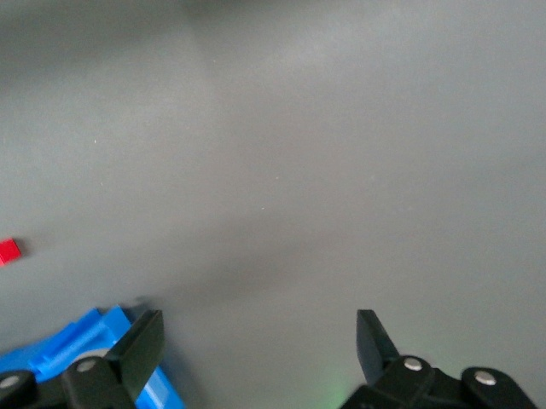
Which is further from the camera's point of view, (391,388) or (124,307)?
(124,307)

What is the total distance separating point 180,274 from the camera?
0.593 meters

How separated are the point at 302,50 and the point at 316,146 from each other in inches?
5.71

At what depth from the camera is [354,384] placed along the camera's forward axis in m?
0.662

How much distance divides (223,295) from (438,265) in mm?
393

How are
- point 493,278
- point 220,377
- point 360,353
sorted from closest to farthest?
point 360,353 < point 493,278 < point 220,377

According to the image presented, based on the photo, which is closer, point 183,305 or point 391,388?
point 391,388

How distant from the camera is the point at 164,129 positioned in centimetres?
52.3

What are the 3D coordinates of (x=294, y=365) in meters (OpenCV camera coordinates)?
(0.039, 0.316, 0.650)

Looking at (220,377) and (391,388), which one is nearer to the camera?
(391,388)

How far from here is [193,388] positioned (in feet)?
2.185

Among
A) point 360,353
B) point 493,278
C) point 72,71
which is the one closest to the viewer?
point 360,353

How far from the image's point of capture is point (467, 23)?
0.479 m

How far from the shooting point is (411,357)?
108mm

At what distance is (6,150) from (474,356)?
922 mm

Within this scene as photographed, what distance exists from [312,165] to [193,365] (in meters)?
0.456

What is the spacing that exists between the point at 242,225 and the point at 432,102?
0.363 m

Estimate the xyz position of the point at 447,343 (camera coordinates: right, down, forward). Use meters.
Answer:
(0.333, 0.267, 0.633)

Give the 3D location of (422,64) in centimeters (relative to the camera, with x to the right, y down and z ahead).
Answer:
(22.3, -21.4, 49.4)

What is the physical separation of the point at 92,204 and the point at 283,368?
471 mm

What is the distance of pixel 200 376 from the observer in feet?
2.158

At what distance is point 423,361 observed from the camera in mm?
104

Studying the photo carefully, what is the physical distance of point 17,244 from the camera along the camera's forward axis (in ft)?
1.901
